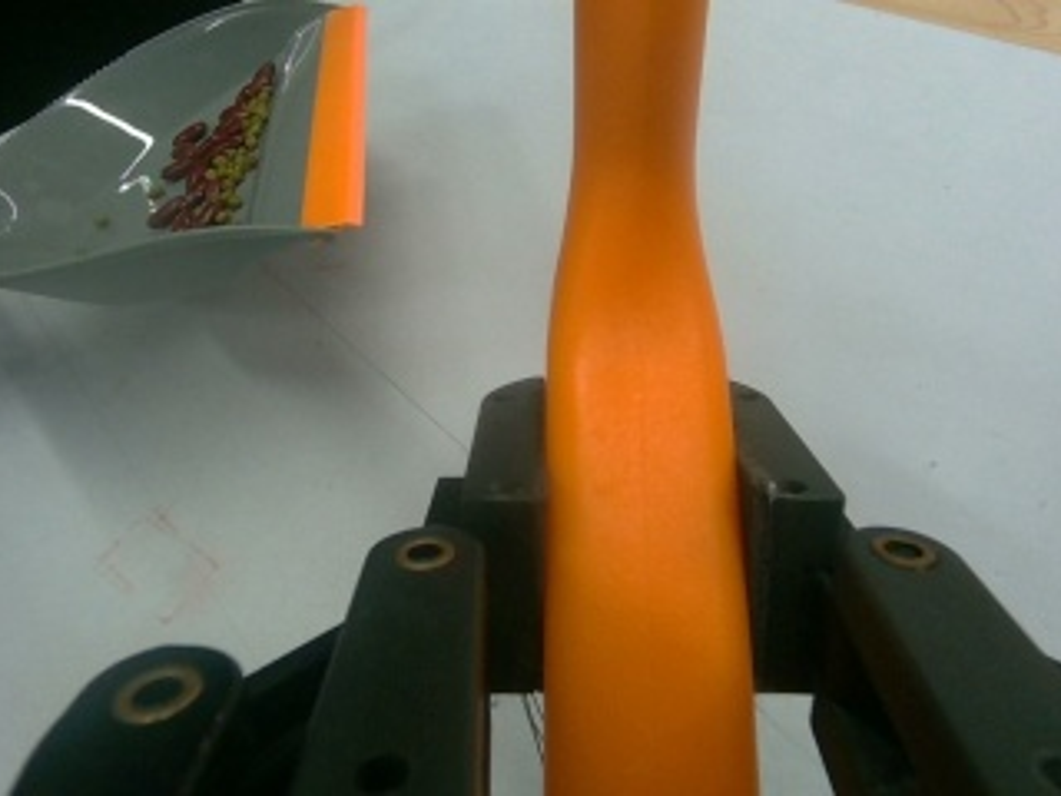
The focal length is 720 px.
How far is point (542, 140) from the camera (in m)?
0.343
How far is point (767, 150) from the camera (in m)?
0.308
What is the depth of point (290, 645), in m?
0.219
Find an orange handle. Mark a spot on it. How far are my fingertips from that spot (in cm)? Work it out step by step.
Where the fingertips would meet: pixel (612, 439), depth ≈ 11.2 cm
Orange handle: pixel (648, 664), depth ≈ 7.3 cm
Forward = object depth − fingertip depth = 7.3 − 11.2 = -3.9 cm
Right of the fingertips ≈ 0.1 cm
Down from the fingertips ≈ 2.1 cm
Straight-line distance = √(forward² + right² + down²) = √((-3.9)² + 0.1² + 2.1²) = 4.4 cm
